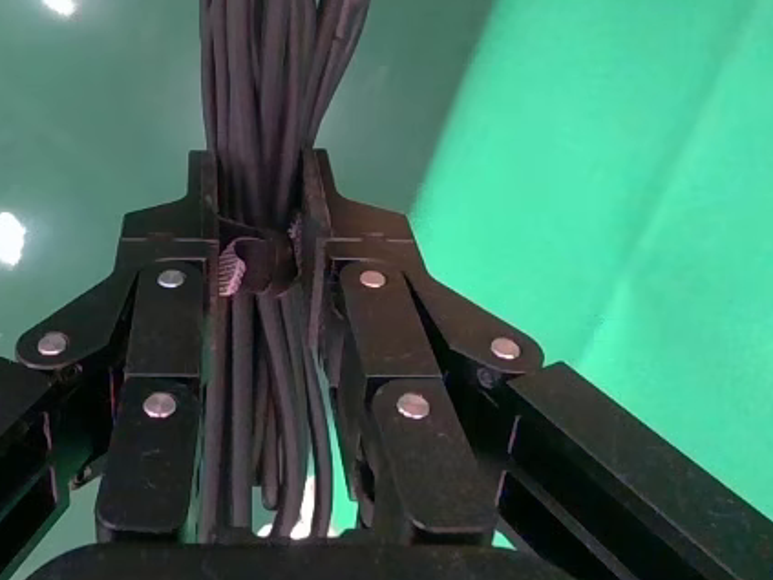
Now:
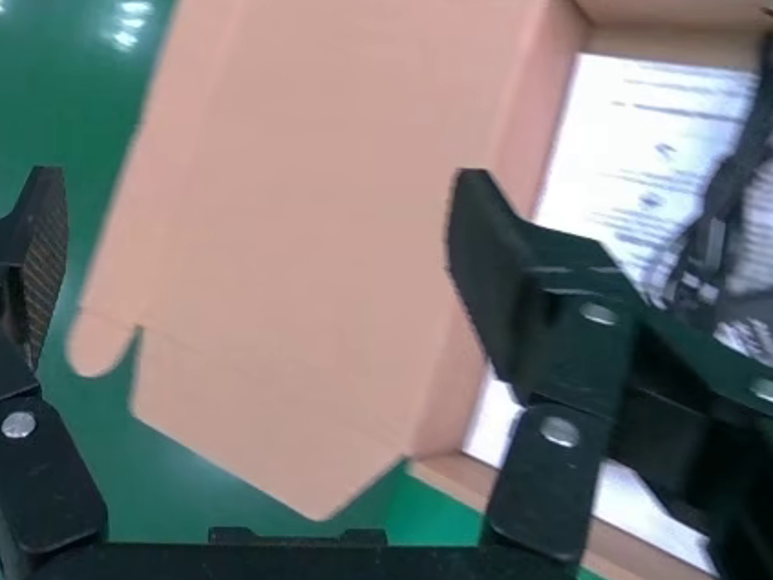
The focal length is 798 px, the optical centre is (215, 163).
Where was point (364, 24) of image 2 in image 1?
out of view
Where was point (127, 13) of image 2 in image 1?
out of view
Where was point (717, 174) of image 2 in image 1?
out of view
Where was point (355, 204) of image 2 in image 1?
out of view
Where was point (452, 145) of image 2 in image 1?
out of view
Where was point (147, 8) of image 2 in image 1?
out of view
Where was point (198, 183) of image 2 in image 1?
out of view
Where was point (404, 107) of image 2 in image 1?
out of view
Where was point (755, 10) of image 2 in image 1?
out of view
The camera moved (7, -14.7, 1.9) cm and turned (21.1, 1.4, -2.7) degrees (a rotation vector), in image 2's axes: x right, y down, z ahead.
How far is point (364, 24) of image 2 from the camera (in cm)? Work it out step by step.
Same point in image 1: out of view, so can't triangulate
Depth ≈ 40.8 cm
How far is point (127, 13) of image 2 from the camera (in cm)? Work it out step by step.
Same point in image 1: out of view, so can't triangulate
Depth ≈ 57.6 cm
